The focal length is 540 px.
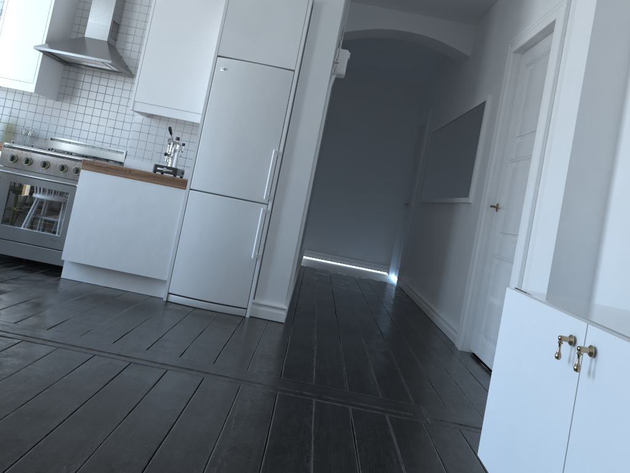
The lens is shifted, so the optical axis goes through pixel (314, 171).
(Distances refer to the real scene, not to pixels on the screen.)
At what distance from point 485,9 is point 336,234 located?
4.46 metres

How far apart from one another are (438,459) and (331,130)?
6.94 meters

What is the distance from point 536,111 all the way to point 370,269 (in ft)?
17.6

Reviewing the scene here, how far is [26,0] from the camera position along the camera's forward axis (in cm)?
447

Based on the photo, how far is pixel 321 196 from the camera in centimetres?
878

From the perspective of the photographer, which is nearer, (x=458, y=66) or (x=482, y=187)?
(x=482, y=187)

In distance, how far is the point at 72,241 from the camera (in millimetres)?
3905

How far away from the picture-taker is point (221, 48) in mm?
3967

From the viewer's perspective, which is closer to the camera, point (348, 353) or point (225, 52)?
point (348, 353)

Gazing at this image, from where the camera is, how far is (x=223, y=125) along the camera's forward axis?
392cm

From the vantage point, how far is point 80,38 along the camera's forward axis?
459 cm

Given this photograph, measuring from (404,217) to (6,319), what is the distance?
6.35 m

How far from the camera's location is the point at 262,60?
3960 millimetres

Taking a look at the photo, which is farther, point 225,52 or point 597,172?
point 225,52

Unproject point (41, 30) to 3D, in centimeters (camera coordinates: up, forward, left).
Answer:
(116, 446, 225)

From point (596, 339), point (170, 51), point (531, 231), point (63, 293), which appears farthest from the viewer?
point (170, 51)

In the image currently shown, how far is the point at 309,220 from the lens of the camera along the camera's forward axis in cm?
861

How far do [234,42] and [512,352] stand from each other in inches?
115

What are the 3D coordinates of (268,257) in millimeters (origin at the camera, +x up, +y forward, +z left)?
(-622, 3953, 339)

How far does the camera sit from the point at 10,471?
1515 millimetres

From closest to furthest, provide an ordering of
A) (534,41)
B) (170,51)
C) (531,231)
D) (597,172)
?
(597,172) → (531,231) → (534,41) → (170,51)

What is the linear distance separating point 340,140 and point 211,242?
5.20 metres

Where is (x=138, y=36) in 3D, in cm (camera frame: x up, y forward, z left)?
(121, 484, 157)
